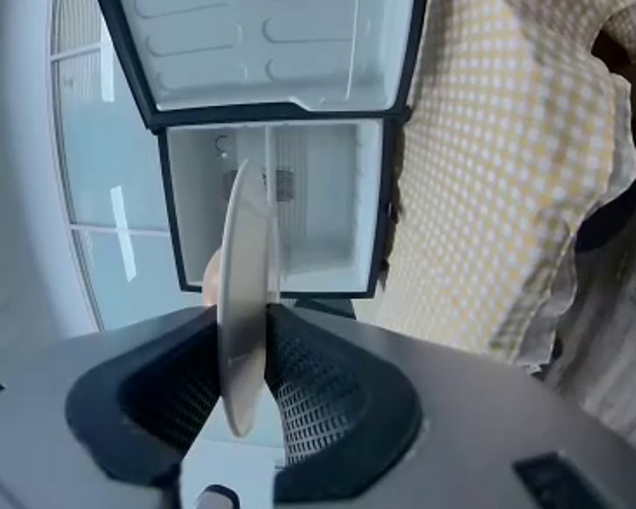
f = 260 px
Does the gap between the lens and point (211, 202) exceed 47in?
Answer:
no
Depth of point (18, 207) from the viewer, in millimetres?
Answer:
1106
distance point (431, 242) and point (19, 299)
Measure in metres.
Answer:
2.953
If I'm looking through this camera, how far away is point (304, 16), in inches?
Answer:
10.0
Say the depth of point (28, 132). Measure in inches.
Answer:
35.0
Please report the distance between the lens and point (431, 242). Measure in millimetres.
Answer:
421
